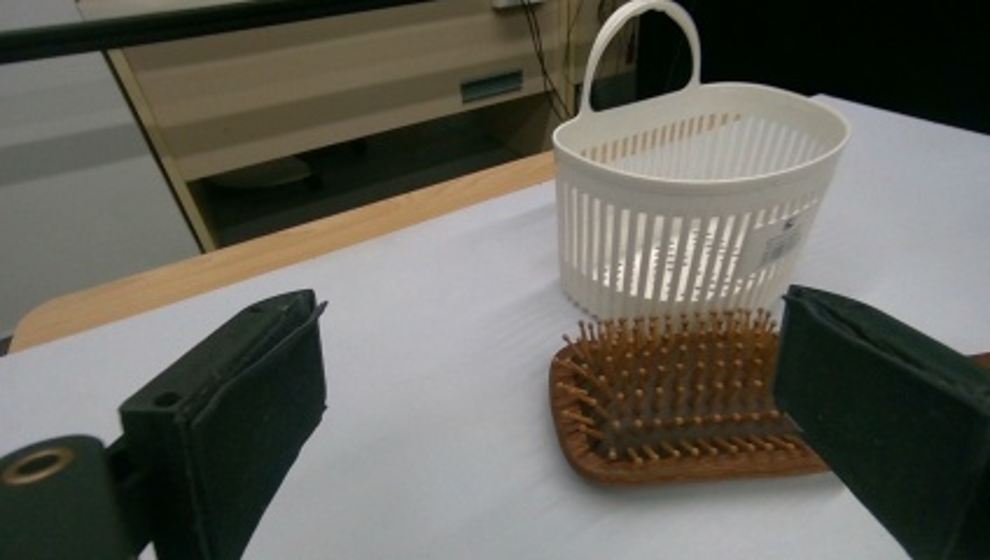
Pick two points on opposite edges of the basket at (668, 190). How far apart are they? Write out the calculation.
Real size ≈ 14.2 cm
Edges: (558, 126), (806, 234)
Apparent size = √((806 - 558)² + (234 - 126)²) = 270 px
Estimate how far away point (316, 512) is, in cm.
21.4
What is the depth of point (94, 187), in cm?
112.7
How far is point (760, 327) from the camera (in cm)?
25.6
